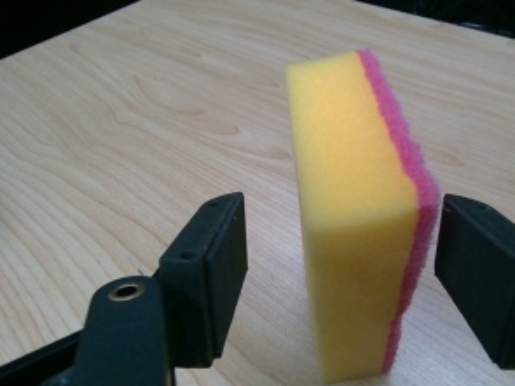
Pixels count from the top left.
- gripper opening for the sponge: 2.9 cm
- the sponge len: 12.0 cm
